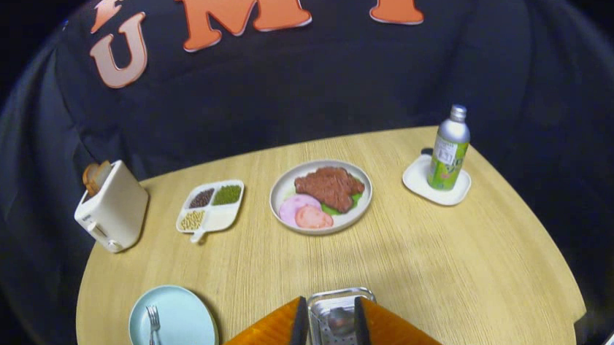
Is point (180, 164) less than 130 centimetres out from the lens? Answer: yes
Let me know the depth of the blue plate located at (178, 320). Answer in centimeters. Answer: approximately 29.6 centimetres
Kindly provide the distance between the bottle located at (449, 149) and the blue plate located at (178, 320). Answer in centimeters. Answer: approximately 58.3 centimetres
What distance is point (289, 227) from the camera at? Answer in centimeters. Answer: approximately 44.5 centimetres
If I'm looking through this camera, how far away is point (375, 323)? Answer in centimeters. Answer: approximately 9.5 centimetres
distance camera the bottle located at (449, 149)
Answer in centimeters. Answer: approximately 35.1 centimetres
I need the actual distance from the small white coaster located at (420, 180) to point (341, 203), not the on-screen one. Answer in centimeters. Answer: approximately 18.3 centimetres
